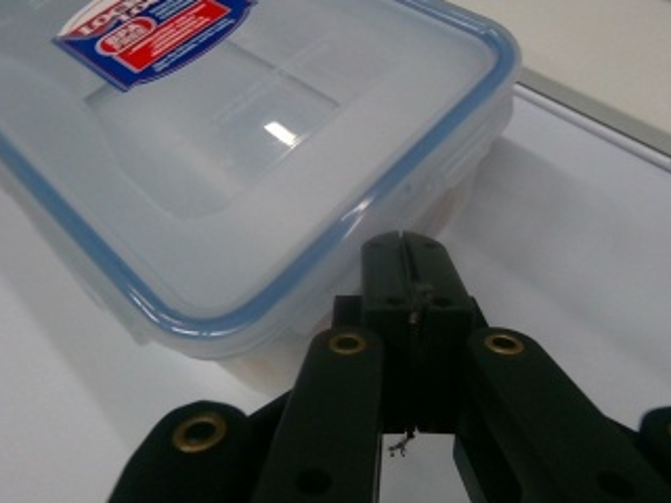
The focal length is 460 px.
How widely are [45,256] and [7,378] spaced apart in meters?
0.05

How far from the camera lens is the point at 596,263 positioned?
0.533ft

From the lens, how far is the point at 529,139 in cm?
19.4

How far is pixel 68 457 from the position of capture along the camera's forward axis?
0.15 metres

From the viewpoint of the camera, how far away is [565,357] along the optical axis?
0.15 m

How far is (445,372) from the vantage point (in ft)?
0.26

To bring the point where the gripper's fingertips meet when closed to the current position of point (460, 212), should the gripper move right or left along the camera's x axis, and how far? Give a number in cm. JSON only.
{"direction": "right", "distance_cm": 3.7}

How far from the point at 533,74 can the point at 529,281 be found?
0.323 ft

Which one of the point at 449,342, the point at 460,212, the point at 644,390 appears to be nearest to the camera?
the point at 449,342

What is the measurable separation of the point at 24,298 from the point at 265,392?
0.361 feet

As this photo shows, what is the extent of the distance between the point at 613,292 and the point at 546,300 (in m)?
0.02

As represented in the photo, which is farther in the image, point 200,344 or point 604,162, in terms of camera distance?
point 604,162

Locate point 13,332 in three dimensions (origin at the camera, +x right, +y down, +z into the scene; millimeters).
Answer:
(-125, 31, 180)

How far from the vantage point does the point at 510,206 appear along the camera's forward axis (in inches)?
7.06

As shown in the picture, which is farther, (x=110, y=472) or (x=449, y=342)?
(x=110, y=472)

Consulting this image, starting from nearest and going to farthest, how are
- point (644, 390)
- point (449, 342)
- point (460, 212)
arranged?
point (449, 342)
point (644, 390)
point (460, 212)

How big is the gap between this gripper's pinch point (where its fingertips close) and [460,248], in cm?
7.1

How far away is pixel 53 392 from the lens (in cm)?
16.6

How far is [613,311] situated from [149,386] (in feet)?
0.54

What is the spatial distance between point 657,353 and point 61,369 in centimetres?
20.8

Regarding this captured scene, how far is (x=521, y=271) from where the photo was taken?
0.17 m

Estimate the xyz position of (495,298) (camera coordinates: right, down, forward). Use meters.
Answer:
(0.058, 0.017, 0.161)

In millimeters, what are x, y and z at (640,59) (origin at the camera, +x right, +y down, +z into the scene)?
(132, -83, 191)

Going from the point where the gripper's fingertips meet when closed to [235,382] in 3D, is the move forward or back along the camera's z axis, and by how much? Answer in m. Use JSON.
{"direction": "forward", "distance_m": 0.050}

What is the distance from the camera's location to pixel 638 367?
0.470ft

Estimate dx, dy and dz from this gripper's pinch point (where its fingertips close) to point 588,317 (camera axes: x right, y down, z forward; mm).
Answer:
(74, 14, 41)

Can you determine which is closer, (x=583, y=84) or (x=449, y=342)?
(x=449, y=342)
